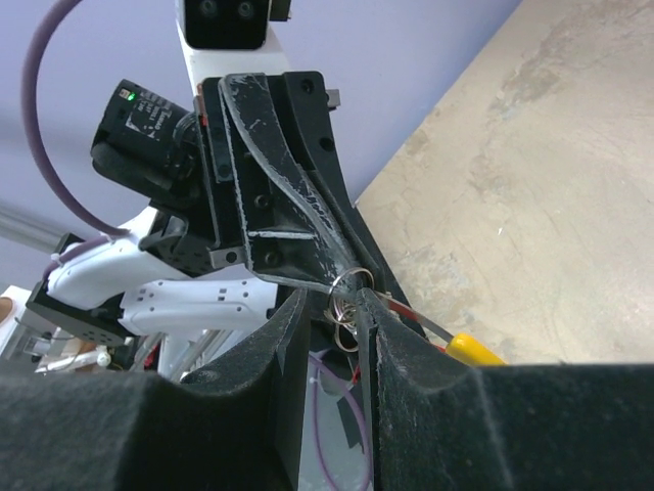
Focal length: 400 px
Which one is more distant from the lens: point <597, 17> or point <376, 147>?
Answer: It's point <376, 147>.
Estimate the distance from the camera to point <531, 324>.
Answer: I'd say 38.1 cm.
What's the distance to point <69, 173> from the camera position?
Answer: Maybe 61.2 cm.
